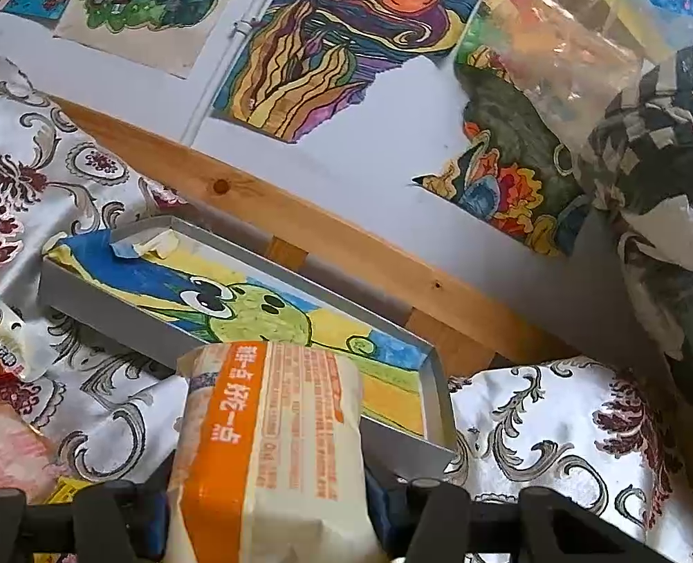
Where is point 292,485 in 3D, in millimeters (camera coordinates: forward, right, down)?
(106, -11, 44)

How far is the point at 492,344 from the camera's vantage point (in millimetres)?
620

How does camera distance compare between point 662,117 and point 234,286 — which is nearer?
point 662,117

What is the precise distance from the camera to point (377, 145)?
67.7cm

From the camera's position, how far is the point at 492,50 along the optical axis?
65.4cm

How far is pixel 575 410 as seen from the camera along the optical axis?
45.2 centimetres

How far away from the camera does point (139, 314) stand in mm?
351

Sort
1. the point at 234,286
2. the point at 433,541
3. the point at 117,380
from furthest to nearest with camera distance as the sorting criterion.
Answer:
the point at 234,286
the point at 117,380
the point at 433,541

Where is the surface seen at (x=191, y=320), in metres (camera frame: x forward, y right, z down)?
(0.447, -0.139, 0.034)

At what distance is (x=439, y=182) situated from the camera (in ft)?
2.23

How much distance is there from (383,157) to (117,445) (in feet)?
1.69

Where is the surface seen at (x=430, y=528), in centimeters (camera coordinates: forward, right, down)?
(8.1, 1.6, 4.2)

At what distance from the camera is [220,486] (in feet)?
0.33

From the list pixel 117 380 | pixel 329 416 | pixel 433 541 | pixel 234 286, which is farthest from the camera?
pixel 234 286

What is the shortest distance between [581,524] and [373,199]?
626 mm

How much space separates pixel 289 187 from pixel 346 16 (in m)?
0.26

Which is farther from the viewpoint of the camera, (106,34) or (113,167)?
(106,34)

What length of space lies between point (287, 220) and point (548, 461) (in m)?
0.40

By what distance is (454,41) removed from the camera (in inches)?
25.97

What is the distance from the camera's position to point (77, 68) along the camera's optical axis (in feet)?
2.20

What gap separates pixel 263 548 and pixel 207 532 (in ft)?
0.04

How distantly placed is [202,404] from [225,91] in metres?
0.63
